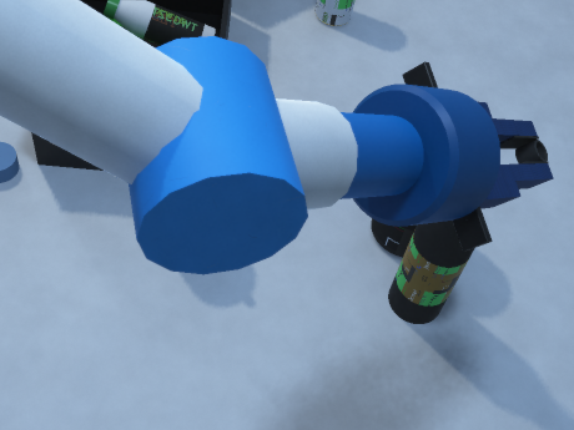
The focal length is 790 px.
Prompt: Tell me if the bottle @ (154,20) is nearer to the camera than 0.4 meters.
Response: no

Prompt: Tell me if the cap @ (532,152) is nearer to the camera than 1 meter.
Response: yes

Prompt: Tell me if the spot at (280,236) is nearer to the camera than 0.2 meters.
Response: no

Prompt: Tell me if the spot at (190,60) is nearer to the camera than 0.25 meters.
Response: no

